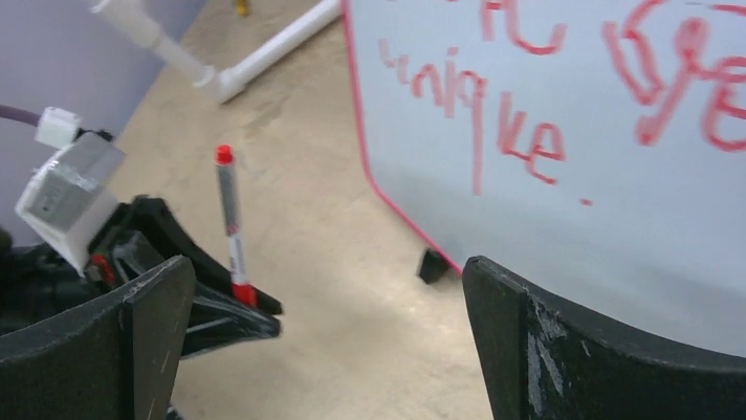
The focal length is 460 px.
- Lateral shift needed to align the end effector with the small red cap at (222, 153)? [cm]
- left: 5.9 cm
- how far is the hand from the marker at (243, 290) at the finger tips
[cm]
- approx. 17.6 cm
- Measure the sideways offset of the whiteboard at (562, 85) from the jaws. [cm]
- right: 9.3 cm
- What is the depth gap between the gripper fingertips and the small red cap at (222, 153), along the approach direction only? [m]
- approx. 0.115 m
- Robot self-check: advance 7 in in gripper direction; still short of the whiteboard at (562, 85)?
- no
